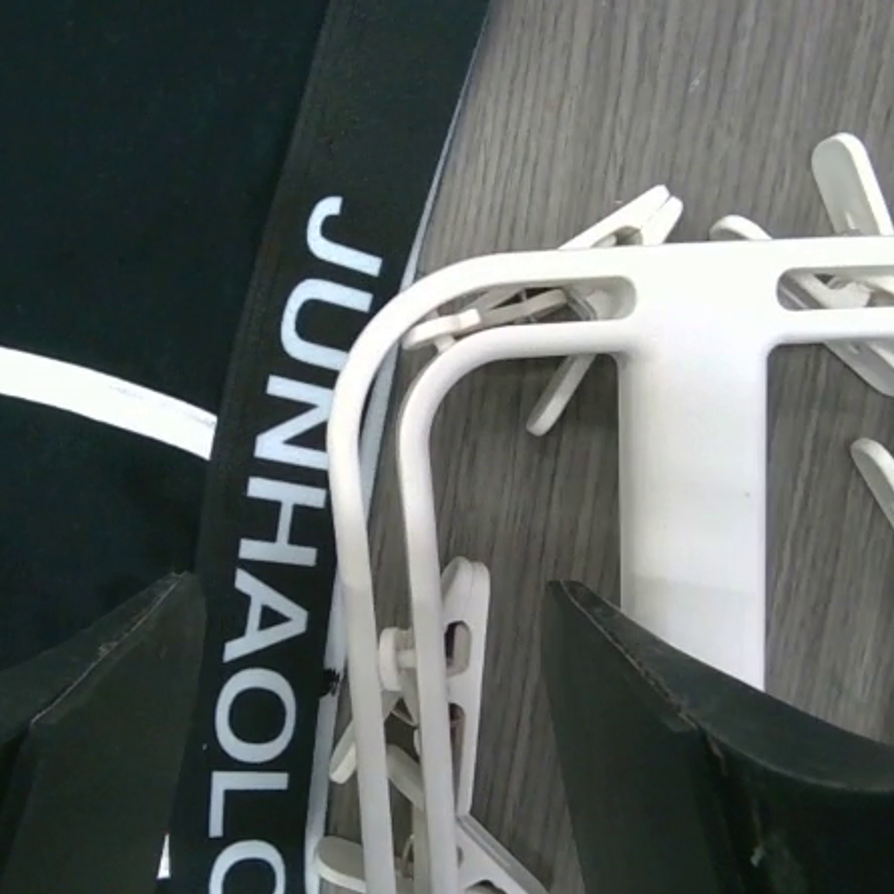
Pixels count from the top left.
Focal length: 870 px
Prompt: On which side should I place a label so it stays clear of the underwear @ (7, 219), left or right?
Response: Right

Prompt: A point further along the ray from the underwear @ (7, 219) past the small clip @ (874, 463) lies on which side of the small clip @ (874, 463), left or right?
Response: Right

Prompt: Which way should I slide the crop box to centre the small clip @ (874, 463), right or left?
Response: Right

